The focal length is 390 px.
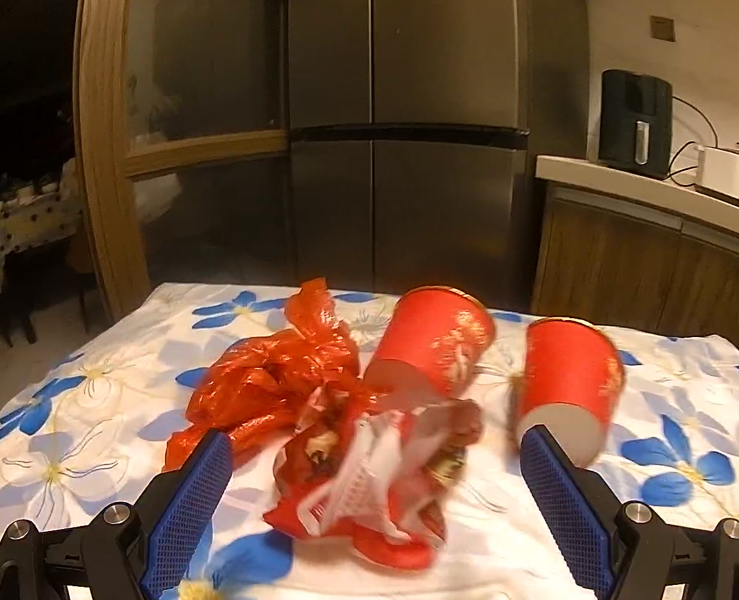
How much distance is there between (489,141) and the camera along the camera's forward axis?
70.2cm

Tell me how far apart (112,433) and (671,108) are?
134.6 centimetres

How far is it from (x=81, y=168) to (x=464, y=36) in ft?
3.016

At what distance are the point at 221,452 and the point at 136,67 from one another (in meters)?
1.108

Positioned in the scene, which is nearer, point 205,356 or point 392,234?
point 205,356

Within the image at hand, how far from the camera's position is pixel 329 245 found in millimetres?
1118

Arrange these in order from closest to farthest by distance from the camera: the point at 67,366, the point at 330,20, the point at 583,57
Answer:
the point at 67,366
the point at 330,20
the point at 583,57

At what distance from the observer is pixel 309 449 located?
0.164 metres

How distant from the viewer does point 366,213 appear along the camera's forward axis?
982 millimetres

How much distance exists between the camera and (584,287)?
0.785 metres

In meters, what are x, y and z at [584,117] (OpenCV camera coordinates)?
(0.691, -0.609, 1.023)

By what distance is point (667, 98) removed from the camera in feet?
2.447

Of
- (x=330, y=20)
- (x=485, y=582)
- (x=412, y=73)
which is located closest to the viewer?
(x=485, y=582)

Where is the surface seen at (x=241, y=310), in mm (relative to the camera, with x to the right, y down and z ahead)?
(-132, 9, 386)

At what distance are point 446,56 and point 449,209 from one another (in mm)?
341

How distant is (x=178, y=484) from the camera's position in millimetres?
76

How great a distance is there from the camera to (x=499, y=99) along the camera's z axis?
2.139 ft

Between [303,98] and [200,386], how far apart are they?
3.400 feet

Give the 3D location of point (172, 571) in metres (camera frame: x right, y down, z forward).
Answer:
(-0.043, 0.057, 0.060)

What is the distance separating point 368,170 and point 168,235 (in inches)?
23.42

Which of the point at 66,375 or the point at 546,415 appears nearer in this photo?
the point at 546,415

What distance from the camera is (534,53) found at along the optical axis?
2.097ft
